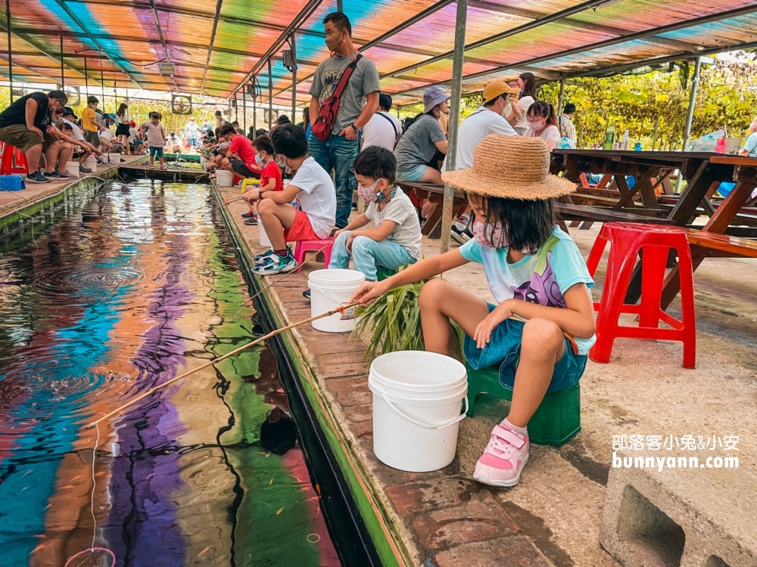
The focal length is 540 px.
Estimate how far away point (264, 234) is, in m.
5.430
